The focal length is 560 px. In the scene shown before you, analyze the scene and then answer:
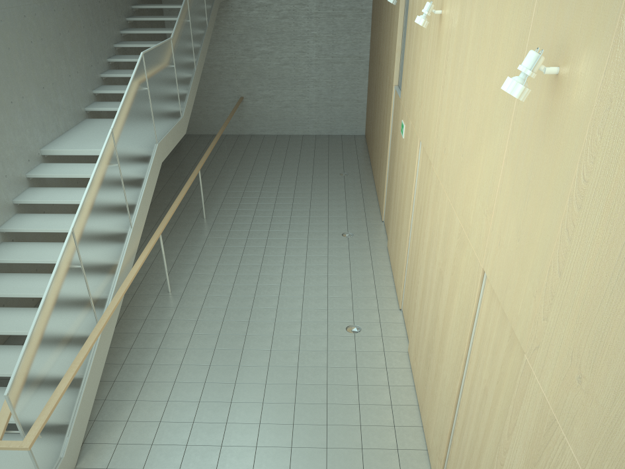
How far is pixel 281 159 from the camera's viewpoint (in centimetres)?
1344

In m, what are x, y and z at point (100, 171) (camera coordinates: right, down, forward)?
(-2.06, -0.58, 5.85)

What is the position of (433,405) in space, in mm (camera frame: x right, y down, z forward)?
(1049, 1425, 4659)

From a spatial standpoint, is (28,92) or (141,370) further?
(28,92)

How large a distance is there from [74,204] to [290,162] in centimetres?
551

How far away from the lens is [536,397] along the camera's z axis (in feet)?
8.01

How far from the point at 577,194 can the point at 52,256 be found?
5.62m

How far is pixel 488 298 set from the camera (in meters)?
3.44

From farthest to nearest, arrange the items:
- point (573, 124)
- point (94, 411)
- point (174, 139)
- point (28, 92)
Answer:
point (174, 139), point (28, 92), point (94, 411), point (573, 124)

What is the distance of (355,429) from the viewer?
5048 millimetres

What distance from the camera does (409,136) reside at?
23.4 feet

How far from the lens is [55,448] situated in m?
4.30

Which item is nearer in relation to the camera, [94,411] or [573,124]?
[573,124]

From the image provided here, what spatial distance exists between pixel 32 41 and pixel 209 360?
15.7 feet

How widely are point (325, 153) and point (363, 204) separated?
136 inches

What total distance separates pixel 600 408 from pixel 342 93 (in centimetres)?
1380

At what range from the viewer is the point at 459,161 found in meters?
4.38

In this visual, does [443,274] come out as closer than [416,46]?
Yes

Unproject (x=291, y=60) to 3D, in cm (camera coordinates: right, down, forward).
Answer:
(-49, -389, 1490)

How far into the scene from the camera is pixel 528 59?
2.63 m

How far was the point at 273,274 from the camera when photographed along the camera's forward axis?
8.14 metres

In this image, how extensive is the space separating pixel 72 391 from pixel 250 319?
8.60 ft

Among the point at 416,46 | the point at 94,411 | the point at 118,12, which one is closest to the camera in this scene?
the point at 94,411
